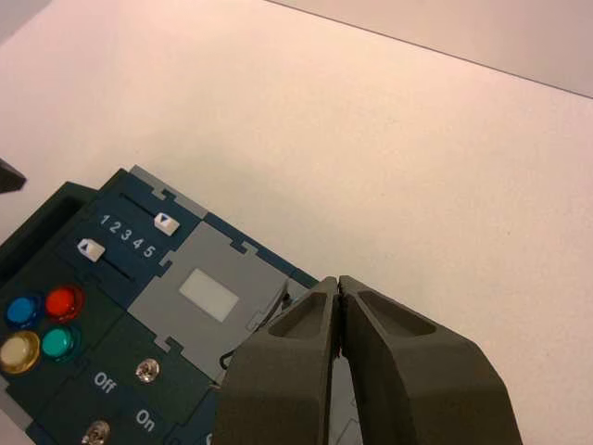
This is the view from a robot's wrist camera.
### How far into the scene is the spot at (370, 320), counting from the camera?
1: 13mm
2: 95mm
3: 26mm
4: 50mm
2

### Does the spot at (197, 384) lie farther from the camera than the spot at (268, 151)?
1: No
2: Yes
1

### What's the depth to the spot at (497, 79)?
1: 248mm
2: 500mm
2

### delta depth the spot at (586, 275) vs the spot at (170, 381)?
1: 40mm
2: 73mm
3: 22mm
2

